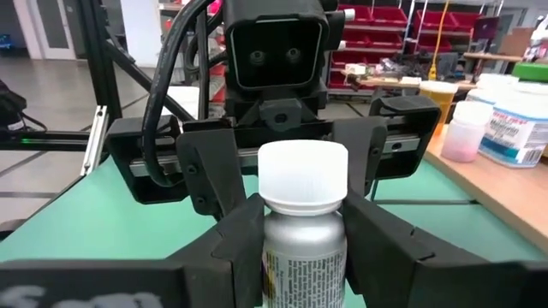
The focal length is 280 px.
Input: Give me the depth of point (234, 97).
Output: 162 millimetres
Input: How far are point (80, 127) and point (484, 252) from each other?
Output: 2938 millimetres
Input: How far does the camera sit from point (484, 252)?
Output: 374 millimetres
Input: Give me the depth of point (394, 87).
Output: 2274 millimetres
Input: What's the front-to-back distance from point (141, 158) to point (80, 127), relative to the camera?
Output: 2302 millimetres
